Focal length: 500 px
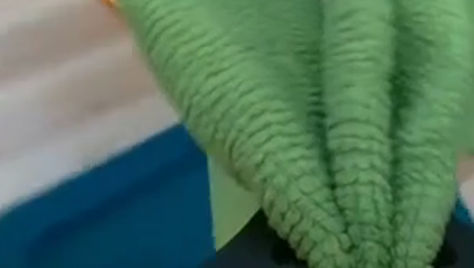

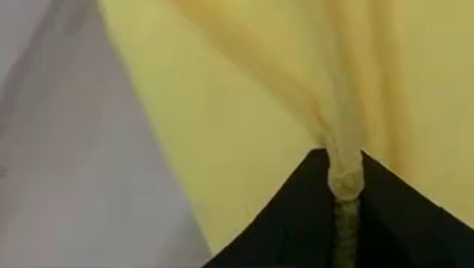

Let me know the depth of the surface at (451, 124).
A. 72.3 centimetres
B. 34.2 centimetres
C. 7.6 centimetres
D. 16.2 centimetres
D

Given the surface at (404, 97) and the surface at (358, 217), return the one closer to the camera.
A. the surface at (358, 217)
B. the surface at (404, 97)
A

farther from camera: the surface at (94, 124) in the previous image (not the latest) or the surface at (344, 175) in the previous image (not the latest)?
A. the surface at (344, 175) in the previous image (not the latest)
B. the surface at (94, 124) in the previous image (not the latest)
B

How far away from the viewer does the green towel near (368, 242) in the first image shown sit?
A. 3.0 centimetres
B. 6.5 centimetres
B

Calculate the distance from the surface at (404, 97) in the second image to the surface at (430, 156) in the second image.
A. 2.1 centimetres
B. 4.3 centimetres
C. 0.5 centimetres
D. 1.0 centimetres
A

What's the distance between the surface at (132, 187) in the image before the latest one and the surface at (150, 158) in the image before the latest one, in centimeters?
2.2 centimetres

